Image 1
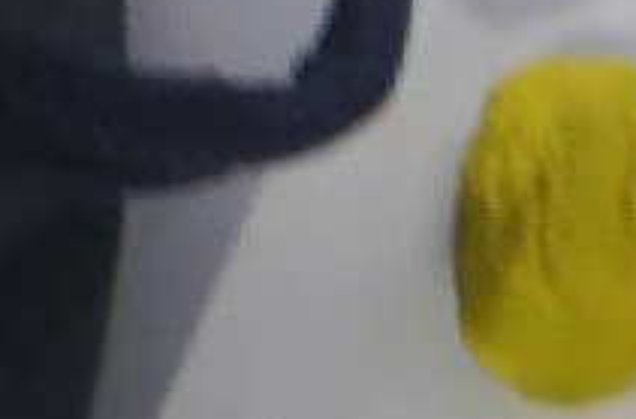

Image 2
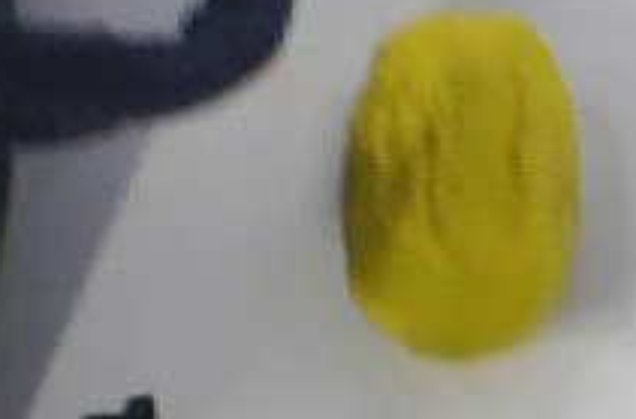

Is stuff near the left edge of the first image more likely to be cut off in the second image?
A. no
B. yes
B.

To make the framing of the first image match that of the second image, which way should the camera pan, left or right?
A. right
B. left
A.

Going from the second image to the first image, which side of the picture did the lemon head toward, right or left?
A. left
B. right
B.

